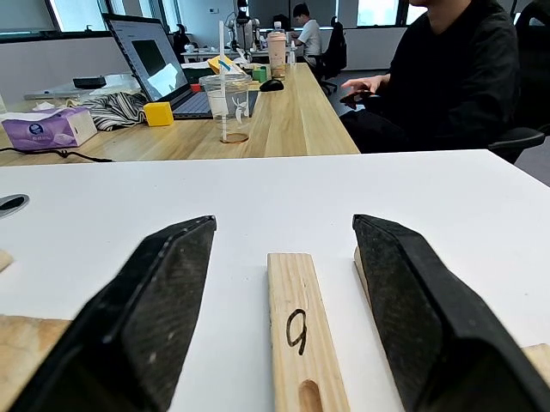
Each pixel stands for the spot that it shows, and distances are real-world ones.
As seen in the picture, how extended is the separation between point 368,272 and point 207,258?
2.20 inches

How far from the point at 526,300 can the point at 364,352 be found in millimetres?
135

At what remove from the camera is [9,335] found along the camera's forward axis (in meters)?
0.15

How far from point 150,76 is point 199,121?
0.19 m

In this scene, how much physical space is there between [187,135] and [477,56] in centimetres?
73.7

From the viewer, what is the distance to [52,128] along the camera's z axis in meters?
0.51

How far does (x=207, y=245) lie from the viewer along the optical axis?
3.66 inches

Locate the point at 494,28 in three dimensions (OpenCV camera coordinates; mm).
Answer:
(525, -458, 622)

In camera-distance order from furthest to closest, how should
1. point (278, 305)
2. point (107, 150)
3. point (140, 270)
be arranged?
point (107, 150), point (278, 305), point (140, 270)

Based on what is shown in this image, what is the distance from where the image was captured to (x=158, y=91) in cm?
74.8

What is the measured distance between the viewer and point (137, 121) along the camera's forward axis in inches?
27.28

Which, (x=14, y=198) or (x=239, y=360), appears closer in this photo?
(x=239, y=360)

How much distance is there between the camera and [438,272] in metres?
0.06

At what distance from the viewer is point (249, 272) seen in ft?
0.74

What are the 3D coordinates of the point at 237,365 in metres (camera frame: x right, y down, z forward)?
(-0.026, 0.094, 0.164)

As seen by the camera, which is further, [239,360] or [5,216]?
[5,216]

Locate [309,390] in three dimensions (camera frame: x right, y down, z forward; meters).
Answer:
(0.015, 0.089, 0.134)

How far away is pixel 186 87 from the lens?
0.96 m

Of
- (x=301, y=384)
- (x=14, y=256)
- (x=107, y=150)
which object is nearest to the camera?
(x=301, y=384)

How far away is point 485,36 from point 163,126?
836mm

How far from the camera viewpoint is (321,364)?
13.9 cm

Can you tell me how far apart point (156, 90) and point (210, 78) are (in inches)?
12.95
